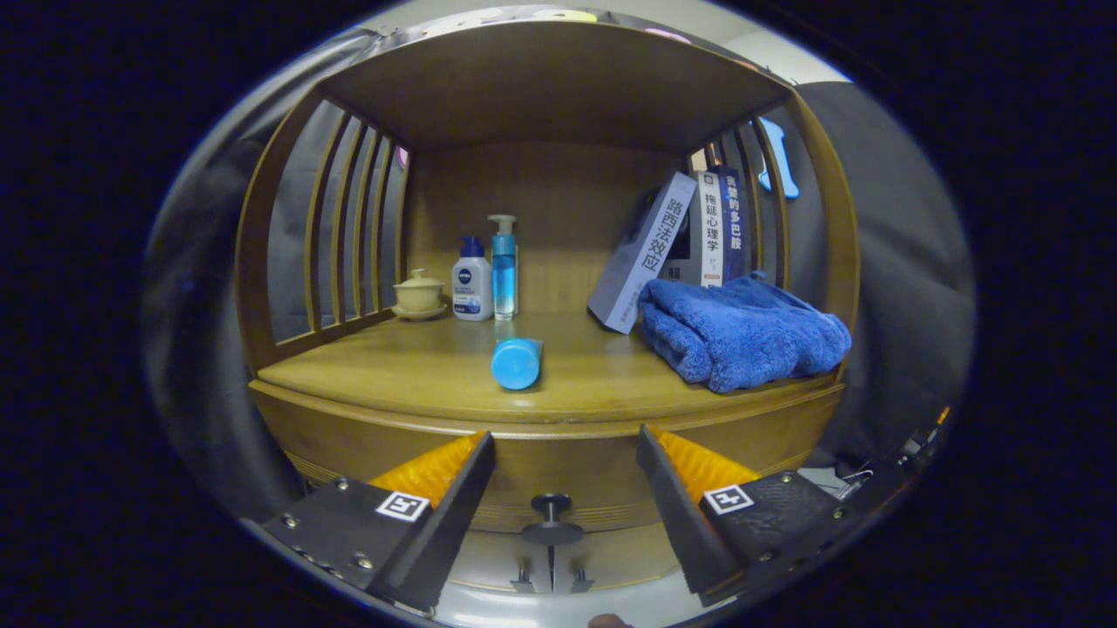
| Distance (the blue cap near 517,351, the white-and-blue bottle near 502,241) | 28.5 centimetres |
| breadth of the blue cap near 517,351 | 3.1 centimetres |
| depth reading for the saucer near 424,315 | 40.1 centimetres |
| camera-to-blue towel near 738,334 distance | 17.1 centimetres |
